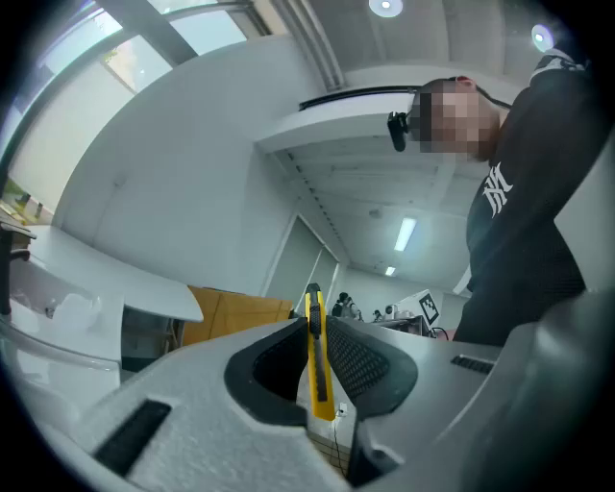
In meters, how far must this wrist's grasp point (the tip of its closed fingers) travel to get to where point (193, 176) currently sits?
1.484

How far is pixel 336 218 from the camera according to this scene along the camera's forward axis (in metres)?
2.909

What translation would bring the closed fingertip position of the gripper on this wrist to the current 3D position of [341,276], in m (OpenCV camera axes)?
(1.179, 1.099, 5.092)

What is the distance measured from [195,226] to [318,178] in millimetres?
1712

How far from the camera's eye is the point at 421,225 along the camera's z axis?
6.575 feet

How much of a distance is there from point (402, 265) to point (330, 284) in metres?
2.398

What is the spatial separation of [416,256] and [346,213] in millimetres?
2014

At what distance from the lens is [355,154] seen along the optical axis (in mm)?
1457

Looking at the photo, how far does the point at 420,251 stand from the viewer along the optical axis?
2.681m

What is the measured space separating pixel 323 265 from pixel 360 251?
1139 millimetres

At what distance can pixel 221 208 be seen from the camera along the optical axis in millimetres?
1289

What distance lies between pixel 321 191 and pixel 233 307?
211.3 cm

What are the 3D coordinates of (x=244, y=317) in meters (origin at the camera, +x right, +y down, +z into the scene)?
(-0.822, 0.923, 1.640)

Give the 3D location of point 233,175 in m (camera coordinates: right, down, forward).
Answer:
(-0.781, -0.724, 1.320)

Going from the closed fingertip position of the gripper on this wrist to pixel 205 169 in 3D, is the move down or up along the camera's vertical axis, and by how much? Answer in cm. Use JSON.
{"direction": "up", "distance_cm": 73.7}

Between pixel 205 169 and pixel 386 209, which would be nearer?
pixel 205 169

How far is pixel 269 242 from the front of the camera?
6.499 ft

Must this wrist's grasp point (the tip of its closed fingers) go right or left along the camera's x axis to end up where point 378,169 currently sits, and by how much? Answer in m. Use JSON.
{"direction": "right", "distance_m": 0.806}

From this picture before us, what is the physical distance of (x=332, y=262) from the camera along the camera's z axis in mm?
4723

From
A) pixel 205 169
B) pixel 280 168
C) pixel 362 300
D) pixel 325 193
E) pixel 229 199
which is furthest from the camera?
pixel 362 300

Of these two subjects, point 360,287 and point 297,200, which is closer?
point 297,200

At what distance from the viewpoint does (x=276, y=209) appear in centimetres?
196.3

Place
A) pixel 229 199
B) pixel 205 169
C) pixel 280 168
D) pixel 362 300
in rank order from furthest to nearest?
pixel 362 300 > pixel 280 168 > pixel 229 199 > pixel 205 169

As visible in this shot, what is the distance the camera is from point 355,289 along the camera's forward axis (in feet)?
16.707

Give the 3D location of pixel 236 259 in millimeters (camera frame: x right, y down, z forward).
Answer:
(-830, 171, 1555)

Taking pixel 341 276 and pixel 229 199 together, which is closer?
pixel 229 199

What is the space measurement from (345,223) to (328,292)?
2.860 metres
